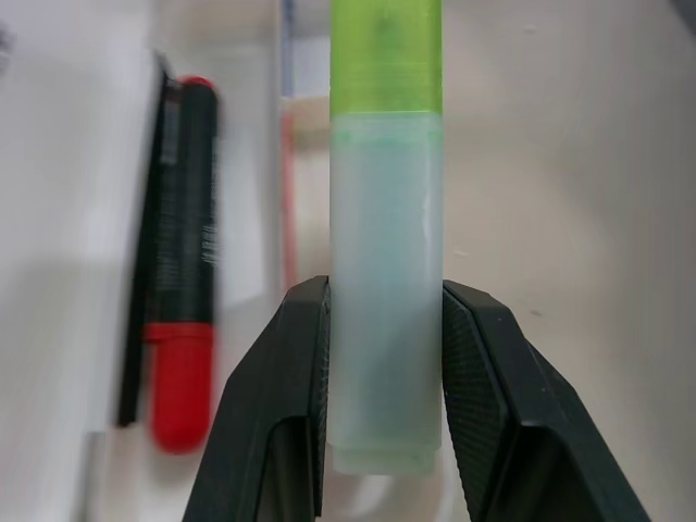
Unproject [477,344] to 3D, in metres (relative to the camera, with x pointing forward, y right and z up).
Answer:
(0.070, 0.021, -0.013)

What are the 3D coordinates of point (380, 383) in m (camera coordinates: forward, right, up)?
(0.089, 0.007, -0.025)

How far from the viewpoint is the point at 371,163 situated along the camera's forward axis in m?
0.089

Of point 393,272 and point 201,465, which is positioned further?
point 393,272

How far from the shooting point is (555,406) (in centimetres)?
6.1

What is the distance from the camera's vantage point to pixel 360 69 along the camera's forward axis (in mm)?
90

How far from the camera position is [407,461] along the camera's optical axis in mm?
90

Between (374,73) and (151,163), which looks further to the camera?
(151,163)

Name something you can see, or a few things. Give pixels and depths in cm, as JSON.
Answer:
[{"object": "green-capped marker", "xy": [387, 271], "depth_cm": 8.8}]

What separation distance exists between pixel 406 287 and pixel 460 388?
23 millimetres

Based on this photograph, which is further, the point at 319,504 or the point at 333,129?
the point at 333,129

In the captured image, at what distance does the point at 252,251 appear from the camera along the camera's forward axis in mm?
137

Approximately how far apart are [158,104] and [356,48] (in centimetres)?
9.2

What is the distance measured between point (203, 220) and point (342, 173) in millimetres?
61

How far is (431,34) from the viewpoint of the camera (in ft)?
0.303

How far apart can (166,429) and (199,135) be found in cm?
9.3

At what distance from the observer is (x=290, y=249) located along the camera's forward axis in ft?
0.437

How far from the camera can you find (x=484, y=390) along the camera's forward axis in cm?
6.5
